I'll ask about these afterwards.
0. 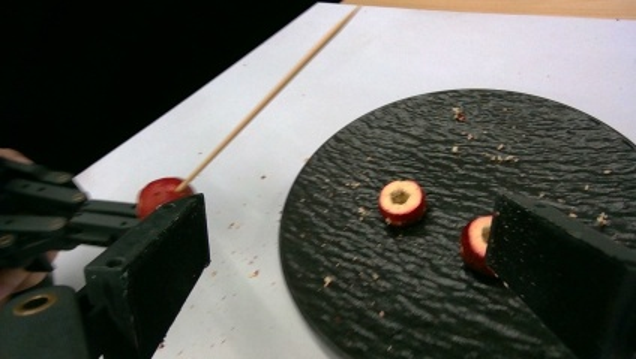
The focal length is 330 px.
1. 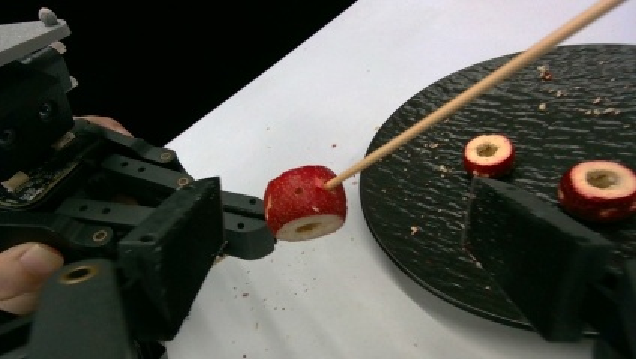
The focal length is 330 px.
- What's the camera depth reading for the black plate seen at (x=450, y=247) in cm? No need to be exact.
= 18
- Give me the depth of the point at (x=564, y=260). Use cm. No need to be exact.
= 6
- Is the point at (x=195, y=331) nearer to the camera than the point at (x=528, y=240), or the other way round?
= point at (x=528, y=240)
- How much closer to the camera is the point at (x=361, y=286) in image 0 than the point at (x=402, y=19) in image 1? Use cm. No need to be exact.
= 24
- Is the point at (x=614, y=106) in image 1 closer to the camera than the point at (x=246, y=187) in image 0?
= yes
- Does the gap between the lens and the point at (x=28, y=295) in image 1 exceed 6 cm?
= yes
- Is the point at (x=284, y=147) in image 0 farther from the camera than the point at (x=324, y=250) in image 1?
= yes
